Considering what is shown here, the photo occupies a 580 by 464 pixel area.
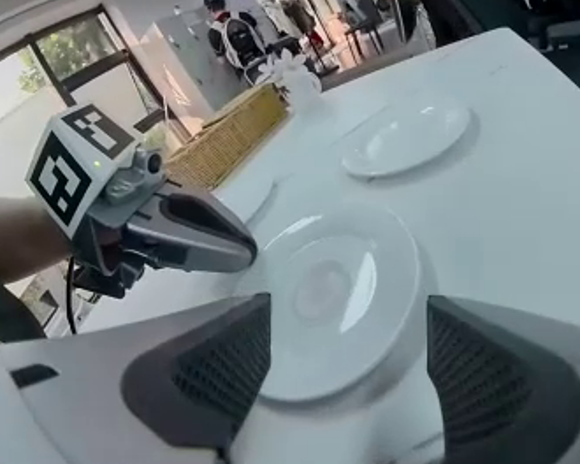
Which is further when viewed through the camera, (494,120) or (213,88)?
(213,88)

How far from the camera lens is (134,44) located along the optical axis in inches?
97.26

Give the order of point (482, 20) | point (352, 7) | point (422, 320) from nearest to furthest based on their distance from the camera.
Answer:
point (422, 320) < point (482, 20) < point (352, 7)

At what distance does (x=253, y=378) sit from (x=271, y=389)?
0.09 metres

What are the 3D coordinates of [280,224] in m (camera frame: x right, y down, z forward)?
(-0.011, -0.008, 0.294)

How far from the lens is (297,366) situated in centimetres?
16.6

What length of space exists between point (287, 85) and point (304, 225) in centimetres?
40.1

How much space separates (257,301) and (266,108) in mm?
594

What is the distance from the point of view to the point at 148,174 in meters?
0.23

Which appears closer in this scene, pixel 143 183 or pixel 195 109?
pixel 143 183

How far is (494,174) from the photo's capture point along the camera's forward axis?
157mm

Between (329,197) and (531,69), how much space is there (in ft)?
0.99

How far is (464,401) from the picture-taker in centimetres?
6.7

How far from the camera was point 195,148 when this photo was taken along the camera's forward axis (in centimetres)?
49.9

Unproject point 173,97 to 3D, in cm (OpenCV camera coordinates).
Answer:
(-144.0, -150.0, 282.5)

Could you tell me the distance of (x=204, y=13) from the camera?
7.967 feet

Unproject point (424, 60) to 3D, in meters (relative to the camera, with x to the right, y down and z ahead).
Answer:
(0.258, -0.334, 0.403)

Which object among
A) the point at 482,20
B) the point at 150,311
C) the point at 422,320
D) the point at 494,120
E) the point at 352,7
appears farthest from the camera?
the point at 352,7

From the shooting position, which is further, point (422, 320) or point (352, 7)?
point (352, 7)

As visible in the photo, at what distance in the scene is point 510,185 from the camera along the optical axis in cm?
14.3

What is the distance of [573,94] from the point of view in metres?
0.14

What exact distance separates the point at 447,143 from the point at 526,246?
128 millimetres

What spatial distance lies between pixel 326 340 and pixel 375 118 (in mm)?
295
